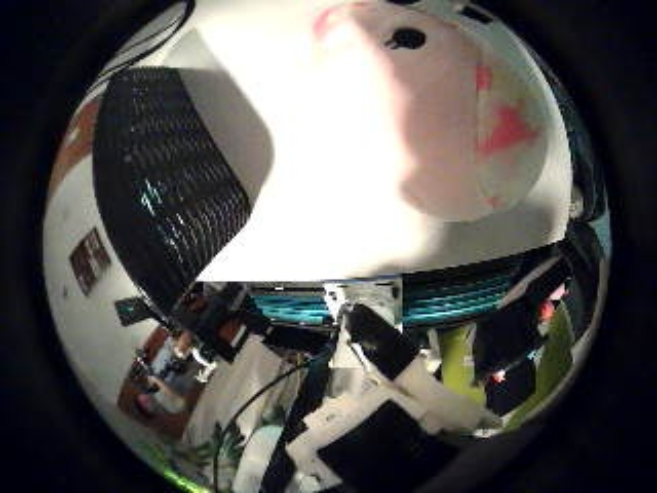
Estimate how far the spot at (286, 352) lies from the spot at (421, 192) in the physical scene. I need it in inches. Approx. 63.3 in.
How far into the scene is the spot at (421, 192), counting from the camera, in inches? Approx. 4.7 in.
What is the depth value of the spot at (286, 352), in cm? Approx. 123.6 cm.
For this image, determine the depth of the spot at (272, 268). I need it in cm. Approx. 21.8 cm.
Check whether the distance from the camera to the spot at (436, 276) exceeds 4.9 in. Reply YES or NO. YES.
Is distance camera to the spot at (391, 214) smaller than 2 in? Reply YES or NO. NO.
